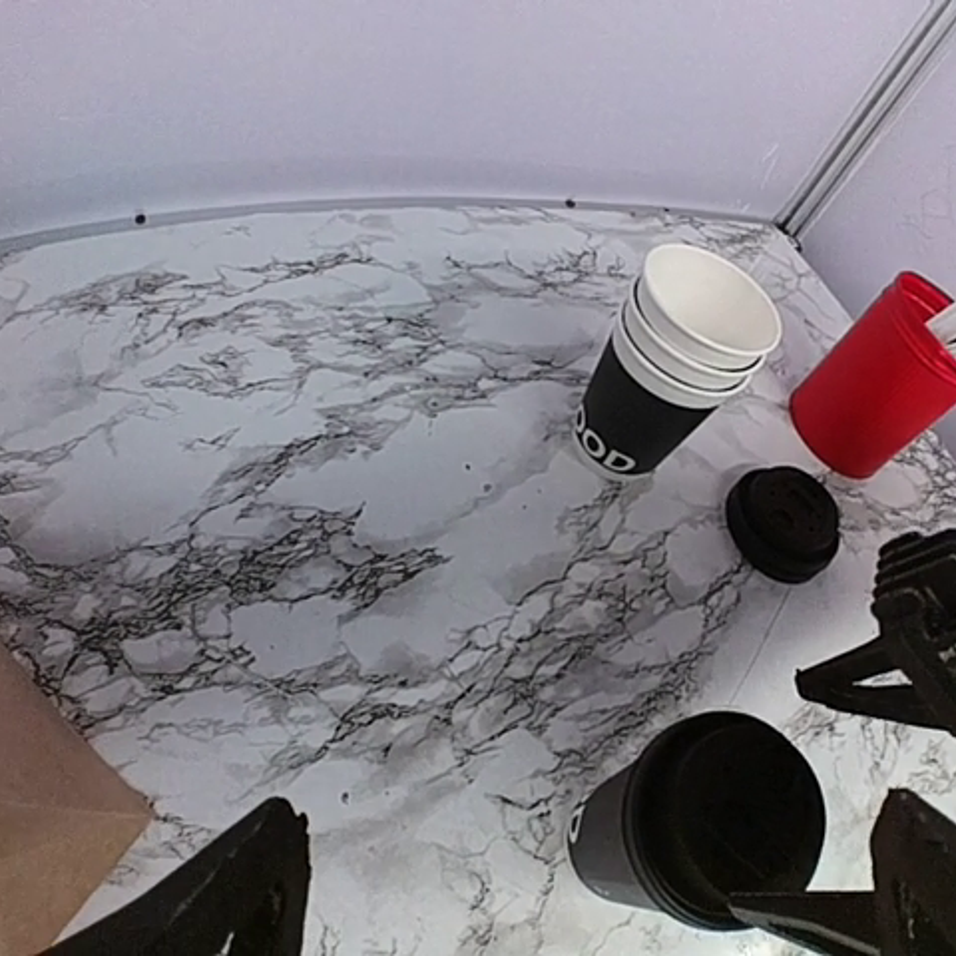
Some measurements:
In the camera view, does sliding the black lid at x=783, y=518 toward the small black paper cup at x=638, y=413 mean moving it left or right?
left

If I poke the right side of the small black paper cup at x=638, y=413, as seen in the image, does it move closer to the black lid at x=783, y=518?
no

